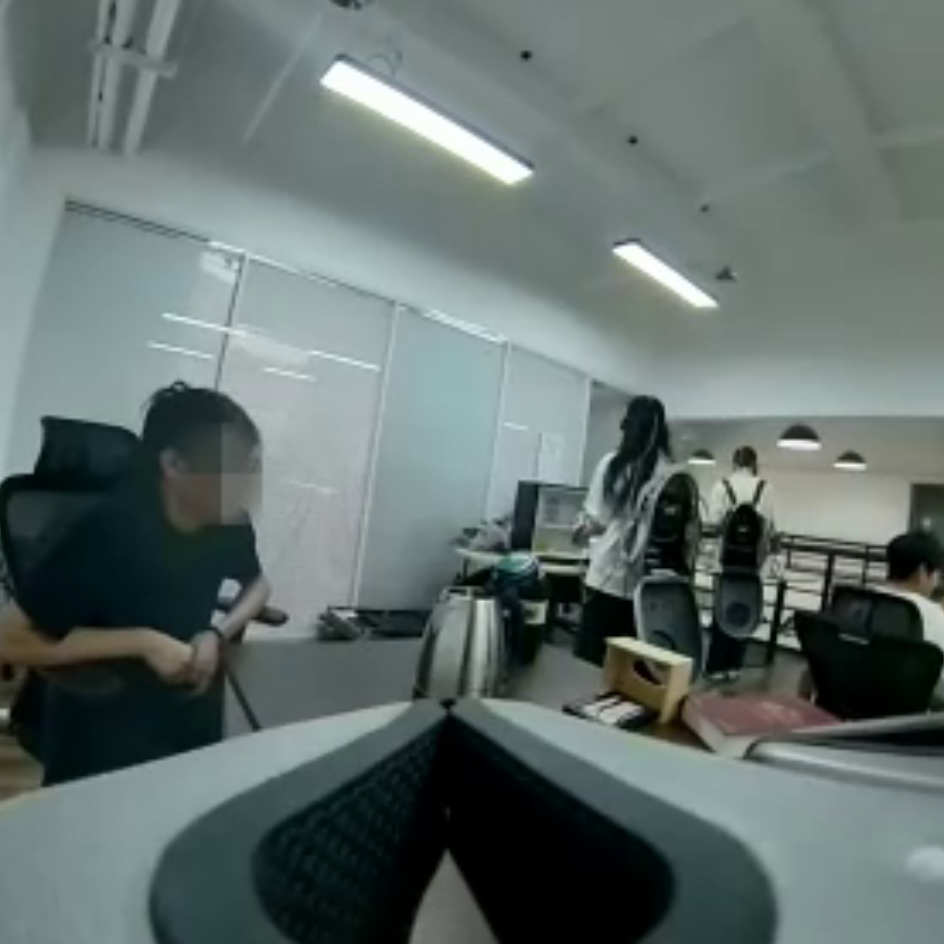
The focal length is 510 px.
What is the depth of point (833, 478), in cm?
453.3
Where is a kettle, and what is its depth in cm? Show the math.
Position in the image: (458, 656)
Opposite edges: (422, 639), (503, 655)
Size in pixels = √((503 − 422)² + (655 − 639)²) = 83 px
True size ≈ 13.8 cm
Depth = focal length × true size ÷ size in pixels = 510 × 13.8 ÷ 83 = 84.8 cm
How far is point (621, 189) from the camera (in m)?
3.520
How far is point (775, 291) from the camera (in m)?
4.380
